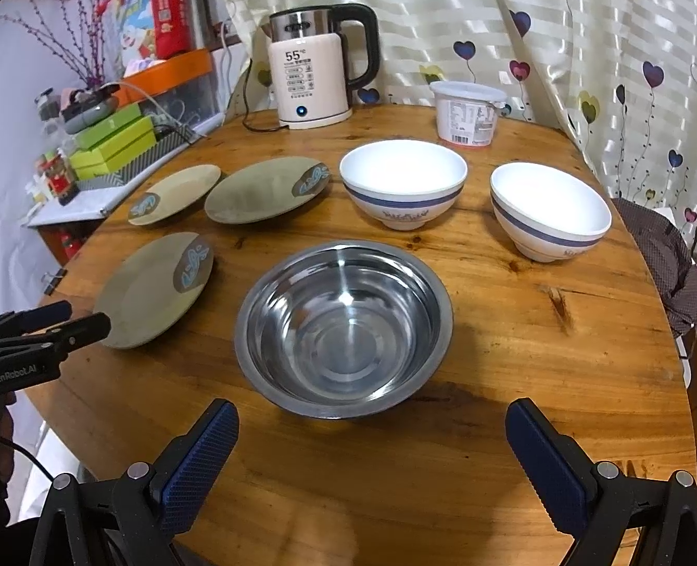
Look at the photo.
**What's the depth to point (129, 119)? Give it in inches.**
20.7 in

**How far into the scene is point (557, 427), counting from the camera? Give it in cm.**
15.1 cm

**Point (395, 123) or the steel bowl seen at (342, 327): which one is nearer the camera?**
the steel bowl seen at (342, 327)

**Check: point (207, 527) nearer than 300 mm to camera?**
yes

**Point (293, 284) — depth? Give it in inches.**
8.7 in

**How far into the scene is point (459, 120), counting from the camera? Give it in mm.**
398 mm

